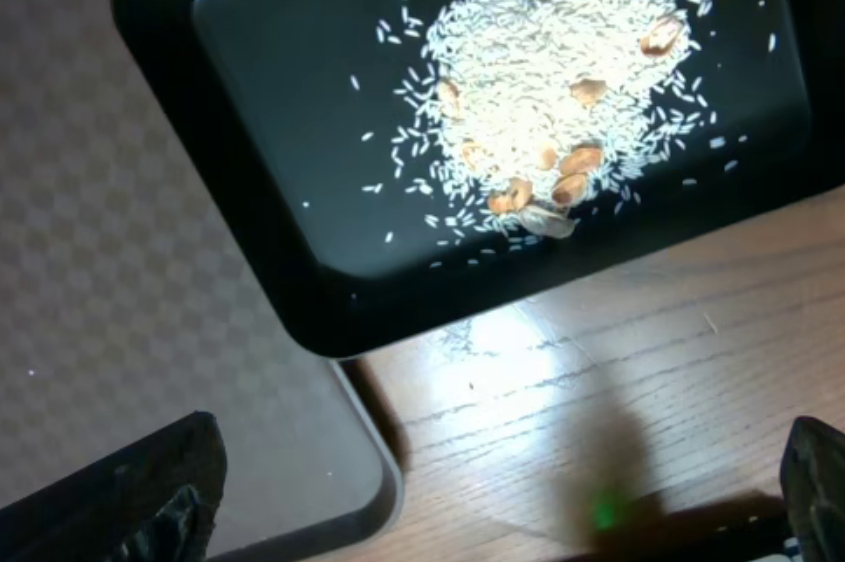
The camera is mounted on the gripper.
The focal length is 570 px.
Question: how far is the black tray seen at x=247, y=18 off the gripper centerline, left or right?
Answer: Left: 113 mm

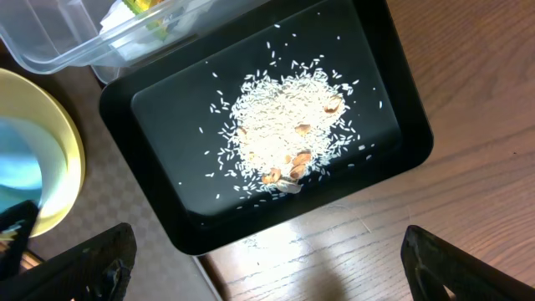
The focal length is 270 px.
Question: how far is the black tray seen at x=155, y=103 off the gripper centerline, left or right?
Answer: Left: 117 mm

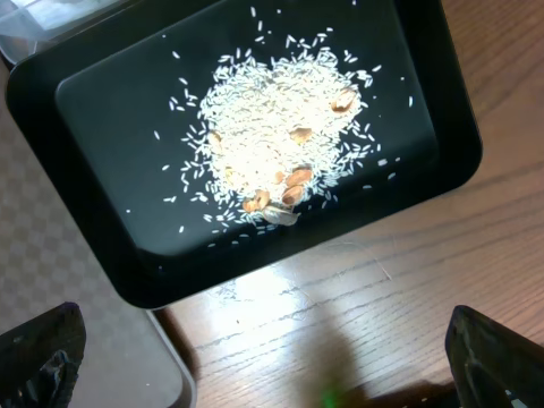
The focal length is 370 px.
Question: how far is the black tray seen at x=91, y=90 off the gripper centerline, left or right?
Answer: Left: 124 mm

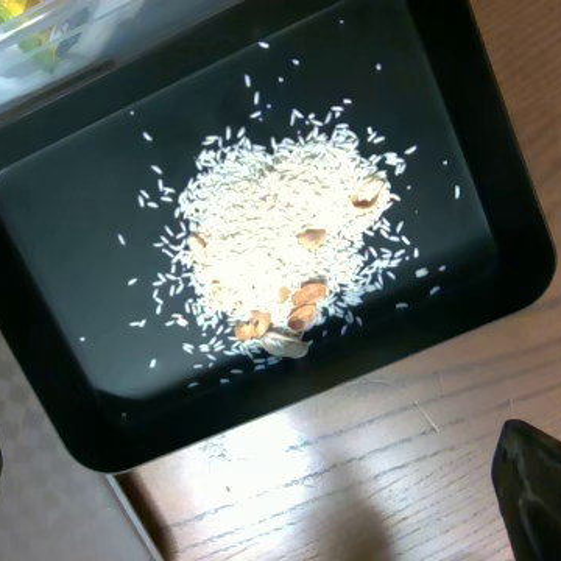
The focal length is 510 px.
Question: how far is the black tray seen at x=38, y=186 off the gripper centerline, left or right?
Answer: Left: 114 mm

